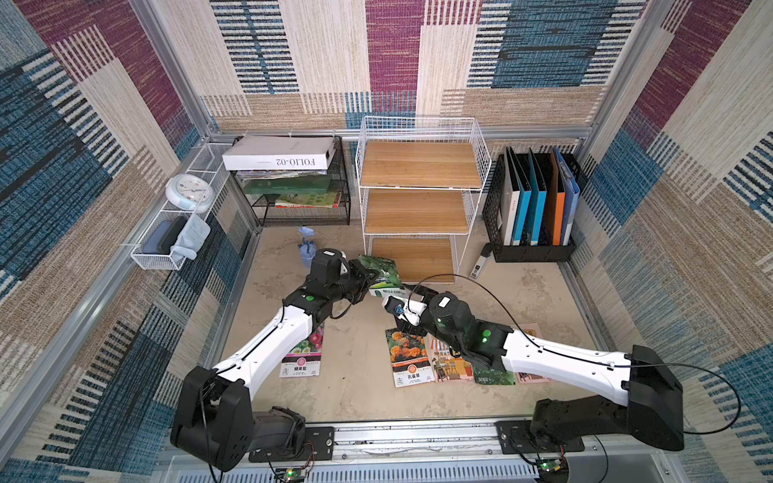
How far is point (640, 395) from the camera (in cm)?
41.2
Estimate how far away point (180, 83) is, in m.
0.813
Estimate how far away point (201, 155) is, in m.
0.886
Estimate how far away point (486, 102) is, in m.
0.907
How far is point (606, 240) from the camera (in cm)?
94.3
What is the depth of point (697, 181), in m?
0.654
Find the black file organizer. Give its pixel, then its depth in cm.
(530, 199), 89.9 cm
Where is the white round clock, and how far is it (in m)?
(191, 193), 0.763 m
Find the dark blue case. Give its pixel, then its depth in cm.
(160, 241), 65.2 cm
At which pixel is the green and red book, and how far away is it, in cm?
(331, 201), 102.9 cm
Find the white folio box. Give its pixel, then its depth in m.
(240, 150), 0.852 m
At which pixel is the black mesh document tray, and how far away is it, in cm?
(269, 215), 122.2 cm
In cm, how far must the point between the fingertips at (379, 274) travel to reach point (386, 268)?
3.6
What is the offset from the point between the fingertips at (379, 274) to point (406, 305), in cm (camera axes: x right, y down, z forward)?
6.2, 4.6, -20.5
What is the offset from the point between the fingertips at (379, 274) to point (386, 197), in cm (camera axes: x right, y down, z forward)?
1.8, -23.5, 14.2
